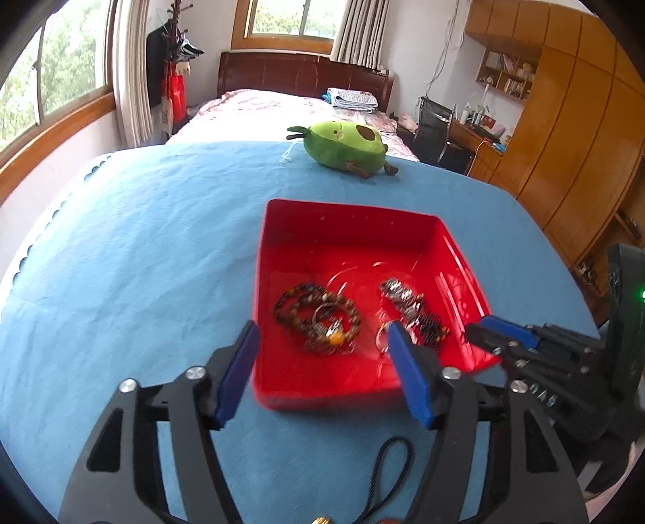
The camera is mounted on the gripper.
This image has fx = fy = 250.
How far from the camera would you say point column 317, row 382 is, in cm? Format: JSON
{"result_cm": 22.5}
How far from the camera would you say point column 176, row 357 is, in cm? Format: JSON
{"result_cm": 20.8}
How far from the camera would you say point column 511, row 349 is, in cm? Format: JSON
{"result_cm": 12.1}
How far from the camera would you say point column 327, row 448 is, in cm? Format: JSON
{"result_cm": 18.2}
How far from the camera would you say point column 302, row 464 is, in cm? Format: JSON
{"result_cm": 16.8}
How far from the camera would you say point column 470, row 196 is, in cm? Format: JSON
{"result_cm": 58.3}
